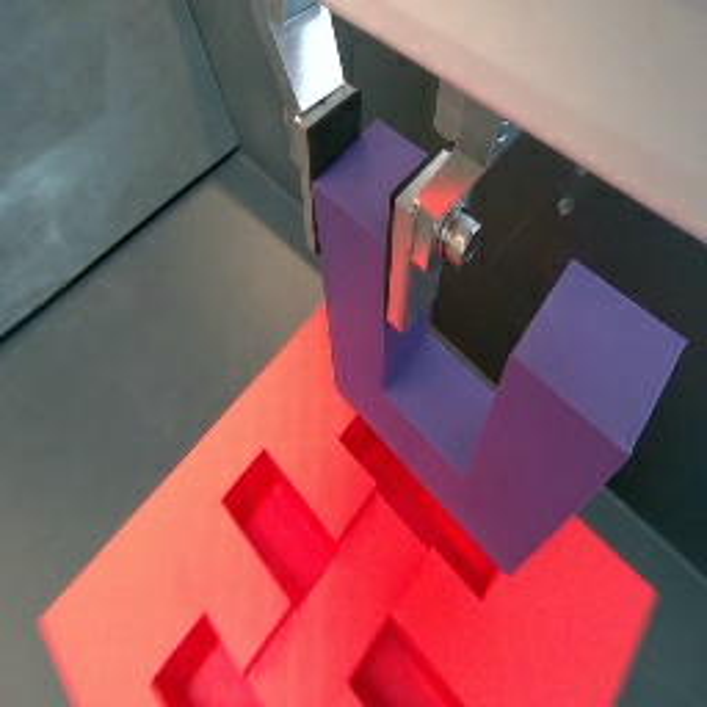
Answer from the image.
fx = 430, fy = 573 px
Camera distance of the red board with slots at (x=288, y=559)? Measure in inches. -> 11.0 in.
